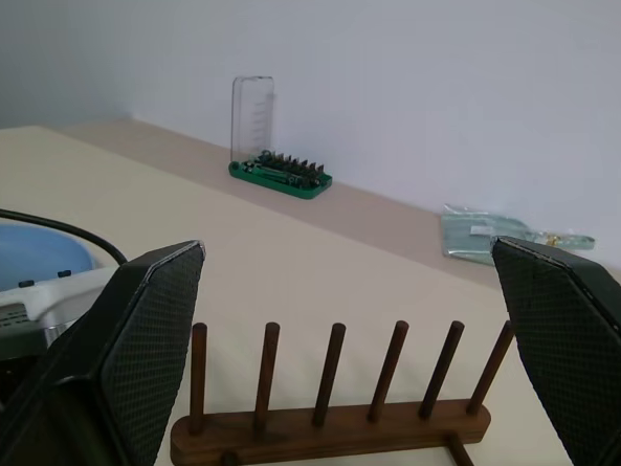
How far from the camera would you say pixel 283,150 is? 76.6 cm
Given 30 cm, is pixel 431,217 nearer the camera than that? no
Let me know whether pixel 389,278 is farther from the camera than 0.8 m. no
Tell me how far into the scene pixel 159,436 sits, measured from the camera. 7.5 cm
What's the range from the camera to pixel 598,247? 59.8 cm
